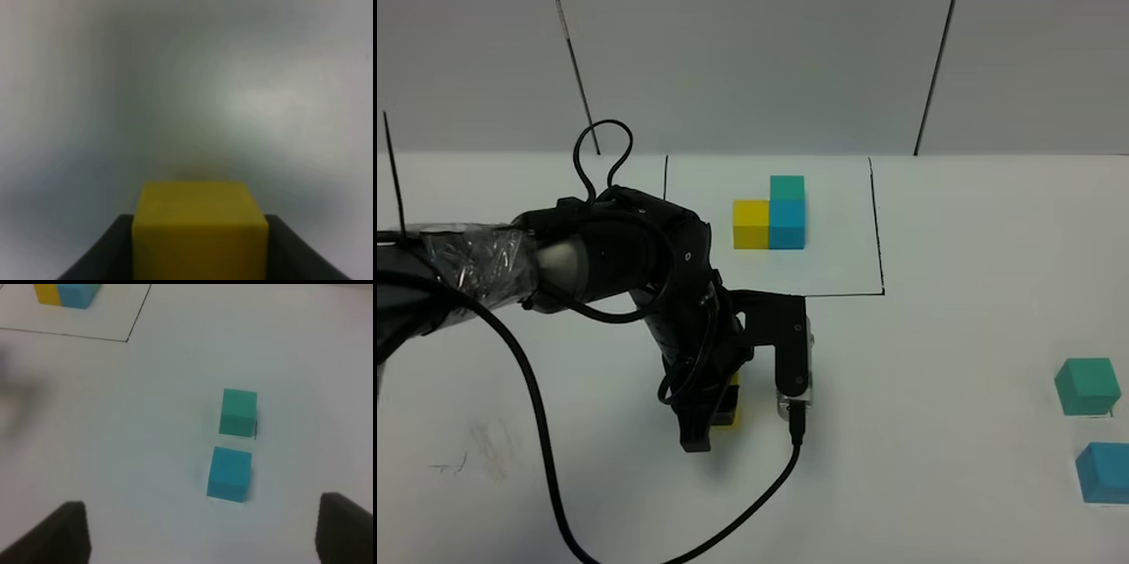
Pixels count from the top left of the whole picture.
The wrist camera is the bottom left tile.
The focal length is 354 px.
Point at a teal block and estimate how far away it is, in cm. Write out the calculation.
Location: (238, 412)
Endpoints: (236, 435), (242, 390)
Apparent size = sqrt((242 - 236)^2 + (435 - 390)^2) = 45 px
Real size: about 5.5 cm
Distance = focal length * real size / apparent size = 354 * 5.5 / 45 = 43.3 cm
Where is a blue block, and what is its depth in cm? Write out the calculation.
Location: (229, 473)
Endpoints: (225, 499), (235, 450)
Apparent size = sqrt((235 - 225)^2 + (499 - 450)^2) = 50 px
Real size: about 5.3 cm
Distance = focal length * real size / apparent size = 354 * 5.3 / 50 = 37.5 cm
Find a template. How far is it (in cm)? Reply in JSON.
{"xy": [64, 293], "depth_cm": 56.8}
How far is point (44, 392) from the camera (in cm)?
46.6
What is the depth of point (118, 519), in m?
0.36
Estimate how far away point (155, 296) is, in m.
0.61
